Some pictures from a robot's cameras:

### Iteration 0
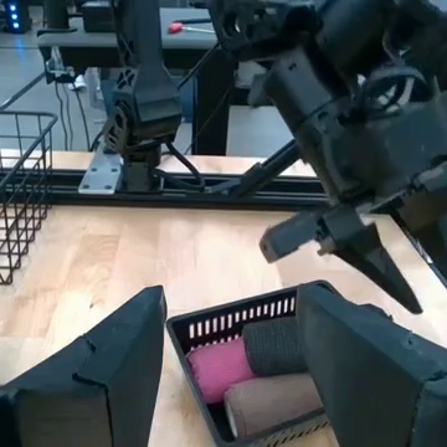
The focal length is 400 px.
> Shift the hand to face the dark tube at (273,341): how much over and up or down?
4.9 cm right and 12.9 cm down

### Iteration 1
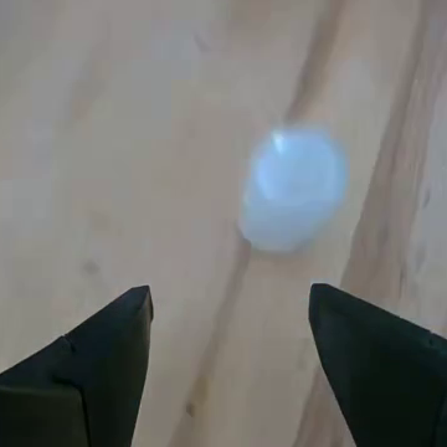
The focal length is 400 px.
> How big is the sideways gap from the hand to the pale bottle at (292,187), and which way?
3.7 cm right
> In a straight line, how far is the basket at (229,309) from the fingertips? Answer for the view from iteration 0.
23.4 cm
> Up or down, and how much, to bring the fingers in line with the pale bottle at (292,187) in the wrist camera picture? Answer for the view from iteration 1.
0.7 cm up
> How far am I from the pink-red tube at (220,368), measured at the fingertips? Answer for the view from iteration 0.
21.6 cm
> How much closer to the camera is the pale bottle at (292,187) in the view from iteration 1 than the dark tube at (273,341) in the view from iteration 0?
10.8 cm
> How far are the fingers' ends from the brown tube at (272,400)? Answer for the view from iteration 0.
20.9 cm
